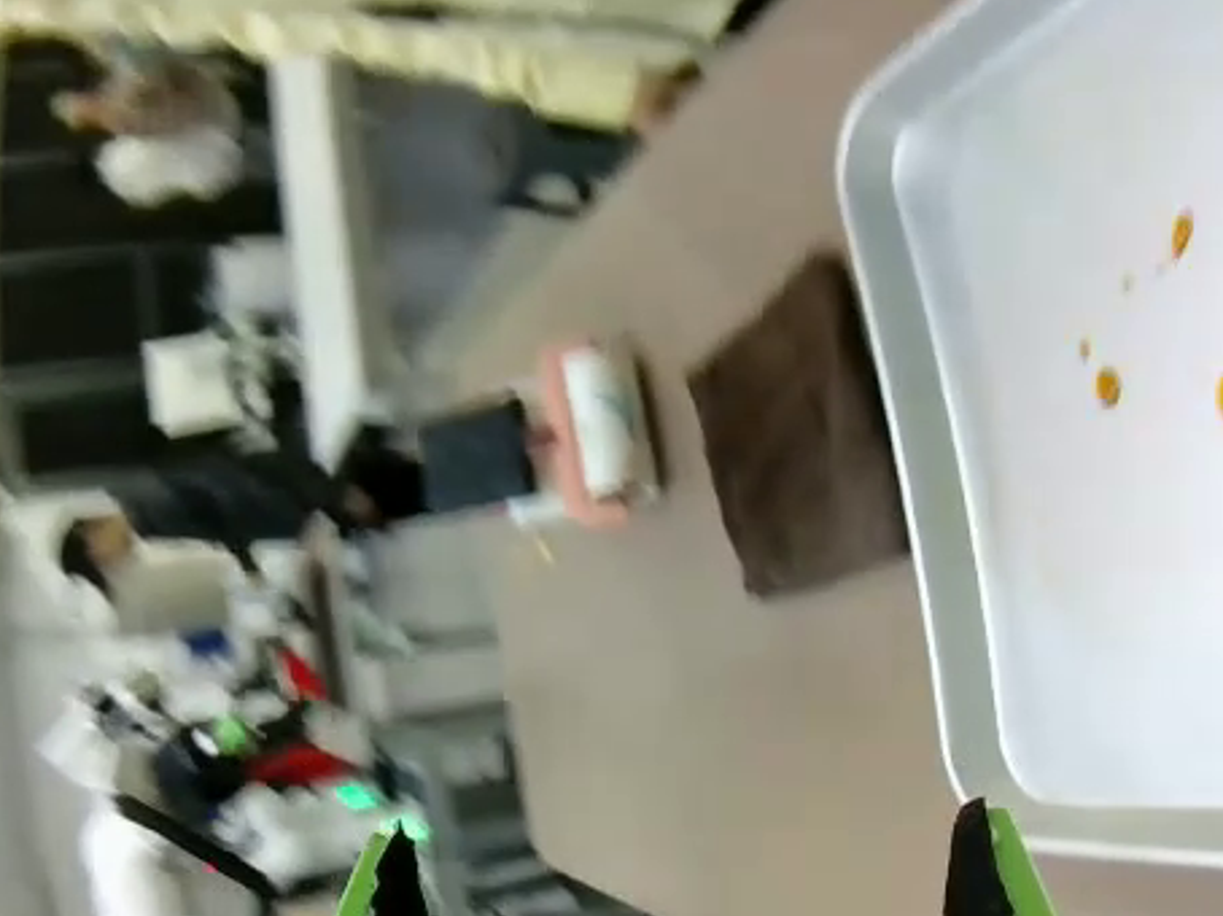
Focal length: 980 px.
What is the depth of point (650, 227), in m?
0.672
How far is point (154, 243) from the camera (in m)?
5.903
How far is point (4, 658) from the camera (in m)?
5.457
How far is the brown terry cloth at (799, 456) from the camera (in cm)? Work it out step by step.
Real size ≈ 16.1 cm
Edges: (766, 308), (828, 581)
Apparent size = √((828 − 766)² + (581 − 308)²) = 280 px
Distance from the camera = focal length × real size ÷ apparent size = 980 × 16.1 ÷ 280 = 56.4 cm
